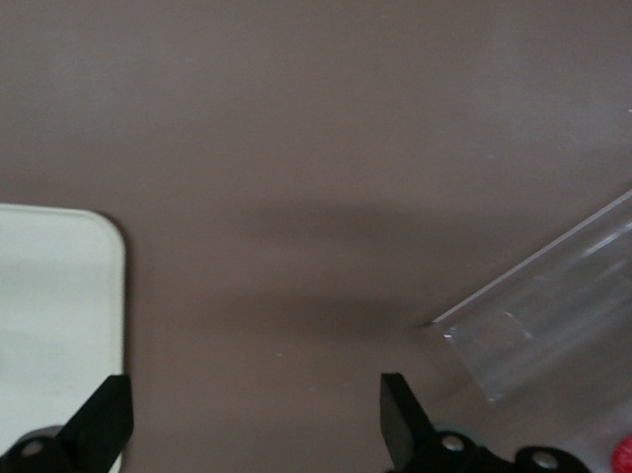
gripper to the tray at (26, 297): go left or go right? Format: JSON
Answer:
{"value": "left"}
